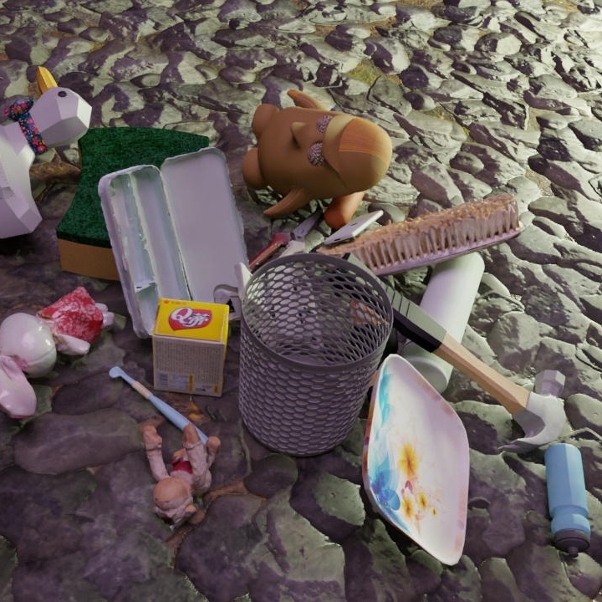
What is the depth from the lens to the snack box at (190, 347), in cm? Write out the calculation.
Edge pixels: (190, 300), (190, 394)
Physical size parallel to the image plane ≈ 11.0 cm
Apparent size = 394 − 300 = 94 px
Focal length ≈ 770 px
Distance = focal length × physical size / apparent size = 770 × 11.0 / 94 = 90.1 cm
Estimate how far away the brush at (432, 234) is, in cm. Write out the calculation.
Edge pixels: (318, 252), (514, 198)
Physical size parallel to the image plane ≈ 27.3 cm
Apparent size = √((514 − 318)² + (252 − 198)²) = 203 px
Distance = focal length × physical size / apparent size = 770 × 27.3 / 203 = 103.6 cm
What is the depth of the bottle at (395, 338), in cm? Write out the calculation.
Edge pixels: (378, 276), (372, 383)
Physical size parallel to the image plane ≈ 13.5 cm
Apparent size = √((378 − 372)² + (383 − 276)²) = 107 px
Distance = focal length × physical size / apparent size = 770 × 13.5 / 107 = 97.1 cm
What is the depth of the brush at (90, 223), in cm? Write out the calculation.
Edge pixels: (164, 129), (66, 272)
Physical size parallel to the image plane ≈ 24.6 cm
Apparent size = √((164 − 66)² + (272 − 129)²) = 173 px
Distance = focal length × physical size / apparent size = 770 × 24.6 / 173 = 109.5 cm
